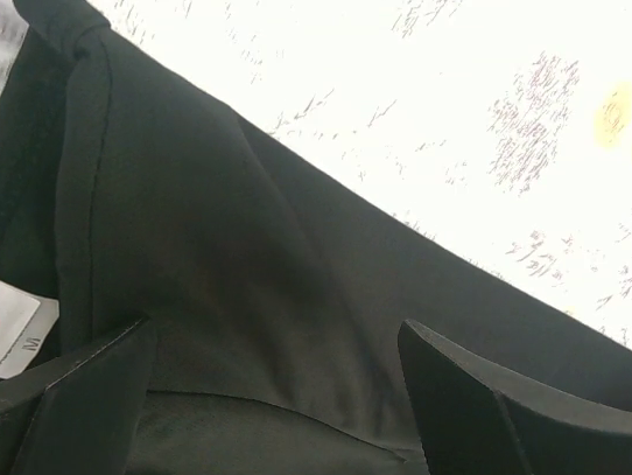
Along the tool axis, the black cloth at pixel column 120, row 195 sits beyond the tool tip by 15 millimeters.
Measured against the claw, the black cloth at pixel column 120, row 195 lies left.
